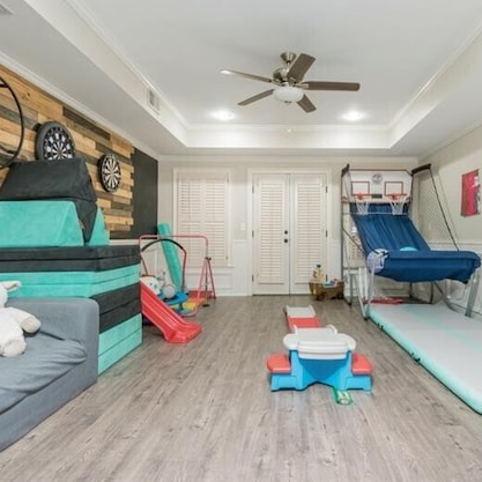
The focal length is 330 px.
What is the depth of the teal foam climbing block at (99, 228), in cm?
280.7
